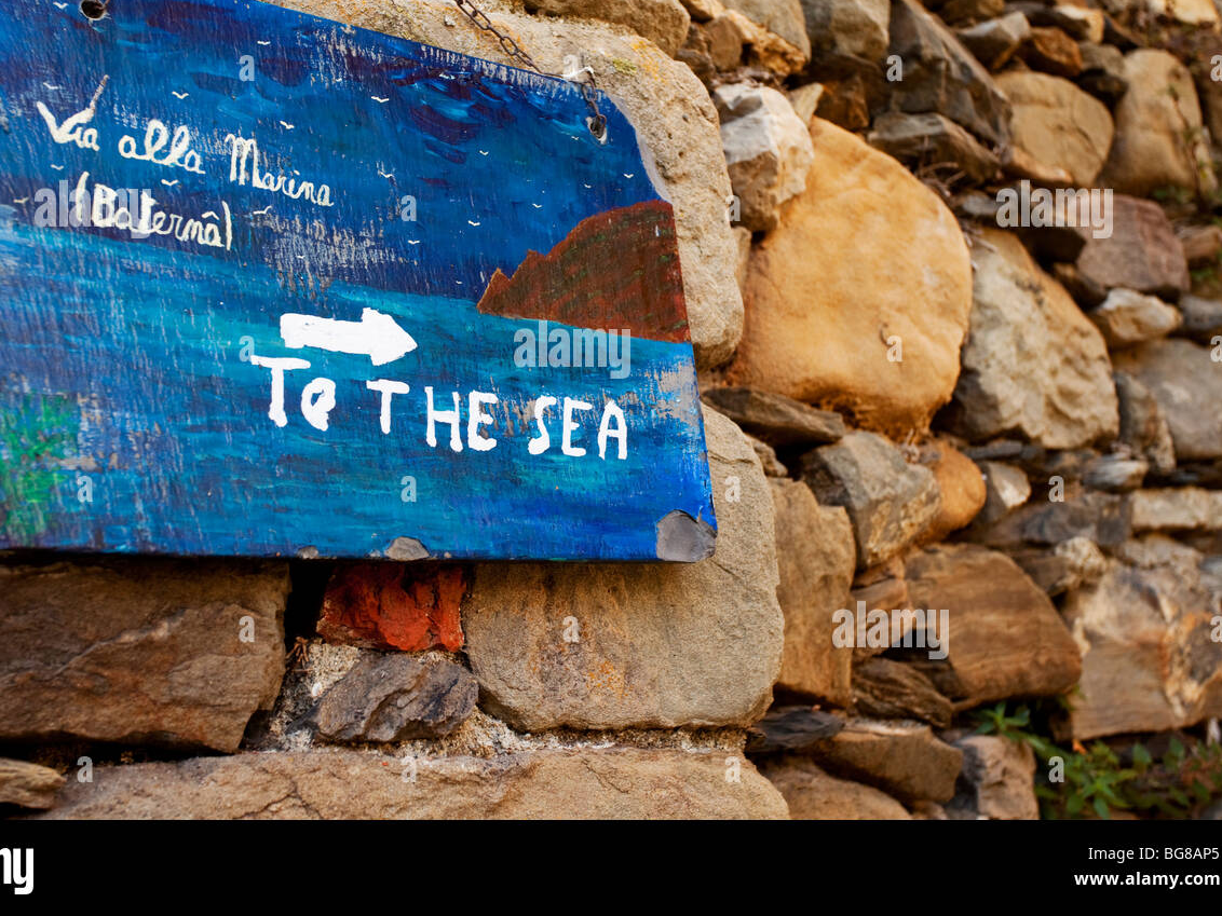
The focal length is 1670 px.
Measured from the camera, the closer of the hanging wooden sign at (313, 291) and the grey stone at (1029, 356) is the hanging wooden sign.
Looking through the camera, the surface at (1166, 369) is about 1697 millimetres away.
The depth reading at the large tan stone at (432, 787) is 912 millimetres.
